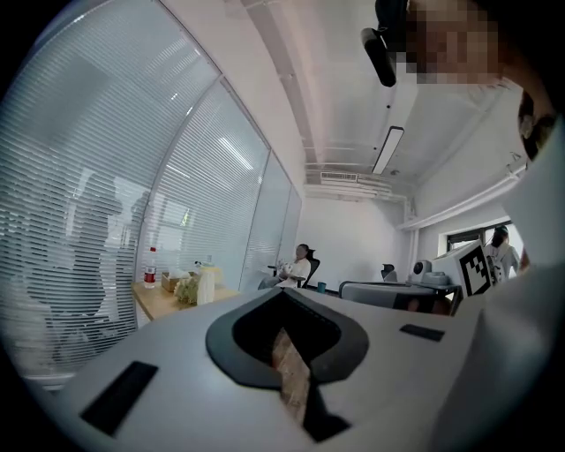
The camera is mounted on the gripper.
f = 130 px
Compute the depth of the point @ x=207, y=287 in camera coordinates. Round it. Say it as you would aloud.
forty-nine centimetres
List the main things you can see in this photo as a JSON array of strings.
["glass partition with blinds", "small table", "bottle with red cap and label", "pale bottle-like container", "seated person", "office chair", "person at the right", "blurred face", "ceiling light", "white object with black-and-white marker", "pale surface with dark fitting"]
Give me the direct distance from the spot at pixel x=347, y=159 to the spot at pixel x=372, y=218. Round it. Say it as you would aloud.
one hundred sixty centimetres
What depth does the camera see the spot at pixel x=372, y=218 at? Round it. Say it as you would aloud.
three hundred one centimetres
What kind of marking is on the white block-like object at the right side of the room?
A black-and-white square marker pattern
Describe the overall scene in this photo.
This is a wide fisheye view of a bright, white-walled office or lab with glass partitions covered by blinds on the left. A person sits in a chair in the background, a small table with a bottle and other items stands by the glass, and another person is visible at the right. A pale surface with a dark, angular fitting fills the foreground, and a blurred-out face is at the top right.
